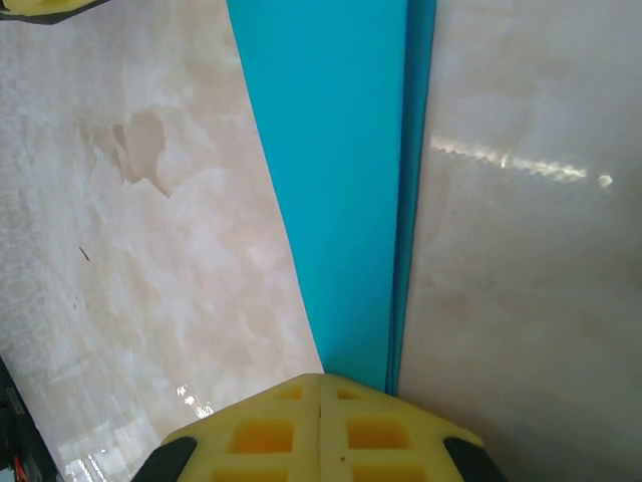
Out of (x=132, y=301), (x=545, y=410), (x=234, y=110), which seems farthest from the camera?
(x=132, y=301)

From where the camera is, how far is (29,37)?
0.197 metres

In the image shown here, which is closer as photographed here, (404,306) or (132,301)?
(404,306)

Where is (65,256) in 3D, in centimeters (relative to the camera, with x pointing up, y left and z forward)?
(-0.6, 14.0, 21.3)

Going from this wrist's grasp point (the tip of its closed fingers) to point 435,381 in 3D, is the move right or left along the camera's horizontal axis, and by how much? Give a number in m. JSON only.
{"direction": "right", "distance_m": 0.021}

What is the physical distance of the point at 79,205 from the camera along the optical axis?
0.186m

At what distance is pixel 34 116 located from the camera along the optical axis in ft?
0.694

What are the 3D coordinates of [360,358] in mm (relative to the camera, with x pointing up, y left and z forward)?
(-24, -8, 83)

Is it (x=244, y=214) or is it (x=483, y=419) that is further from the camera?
(x=244, y=214)

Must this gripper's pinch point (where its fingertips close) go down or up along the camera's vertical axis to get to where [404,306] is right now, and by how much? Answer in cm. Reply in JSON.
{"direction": "up", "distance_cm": 2.4}

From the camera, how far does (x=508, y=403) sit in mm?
65

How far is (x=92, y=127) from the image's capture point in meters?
0.161

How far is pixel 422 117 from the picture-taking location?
6.6 centimetres

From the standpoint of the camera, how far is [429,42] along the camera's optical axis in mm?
63

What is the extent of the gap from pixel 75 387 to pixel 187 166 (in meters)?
0.198

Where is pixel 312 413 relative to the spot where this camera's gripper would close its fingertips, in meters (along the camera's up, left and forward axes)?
(0.005, 0.002, -0.022)

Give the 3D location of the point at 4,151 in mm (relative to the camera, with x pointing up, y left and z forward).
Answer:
(65, 217, 267)

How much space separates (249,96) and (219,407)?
9.5 centimetres

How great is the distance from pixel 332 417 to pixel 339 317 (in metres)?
0.021

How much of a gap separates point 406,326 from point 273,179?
45mm

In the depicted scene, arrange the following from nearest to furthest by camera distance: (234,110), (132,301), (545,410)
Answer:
(545,410)
(234,110)
(132,301)

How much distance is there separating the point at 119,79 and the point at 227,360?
105 mm

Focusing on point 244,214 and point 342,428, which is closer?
point 342,428

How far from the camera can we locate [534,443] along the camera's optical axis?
0.063 meters

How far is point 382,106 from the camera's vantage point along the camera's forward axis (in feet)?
0.226

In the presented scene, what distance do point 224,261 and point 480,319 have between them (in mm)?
72

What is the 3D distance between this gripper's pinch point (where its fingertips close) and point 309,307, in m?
0.021
